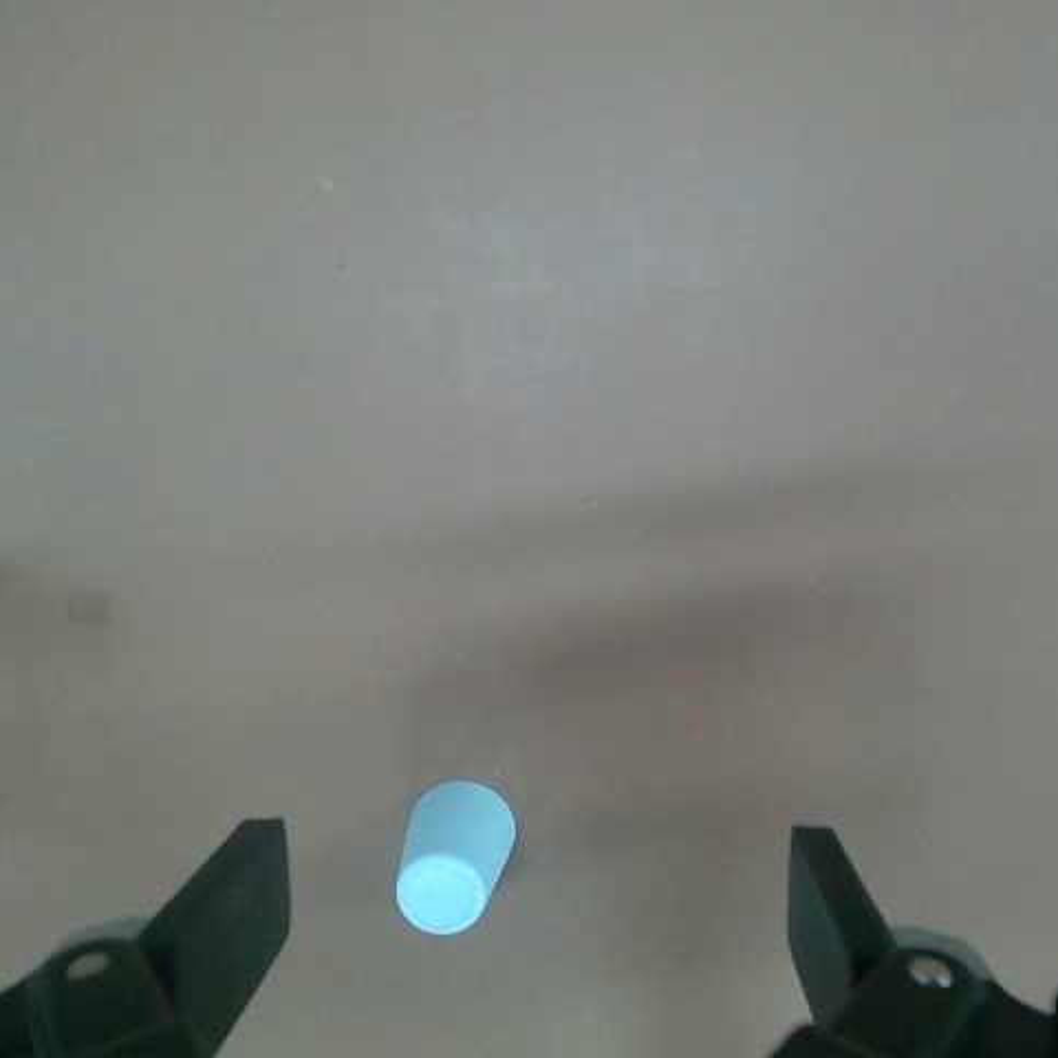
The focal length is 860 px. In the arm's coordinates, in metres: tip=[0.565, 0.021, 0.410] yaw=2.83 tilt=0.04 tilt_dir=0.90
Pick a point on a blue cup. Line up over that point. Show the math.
Blue cup: pixel (461, 827)
Where the gripper would land: (589, 526)
Offset right in the picture ~ -0.086 m
Offset up in the picture ~ -0.195 m
Picture right, in the arm's axes = (cos(yaw), sin(yaw)) = (cos(2.83), sin(2.83)) = (-0.952, 0.307)
Picture up, in the arm's axes = (-sin(yaw), cos(yaw)) = (-0.307, -0.952)
Move = offset right * picture right + offset up * picture up = -0.086 * (-0.952, 0.307) + (-0.195) * (-0.307, -0.952) = (0.142, 0.159) m
Target = tip + move = (0.565, 0.021) + (0.142, 0.159) = (0.707, 0.180) m
Distance to move = sqrt(0.142**2 + 0.159**2) = 0.213 m
Lined up before the move (within 0.02 m)? 0.213 >= 0.02, so no
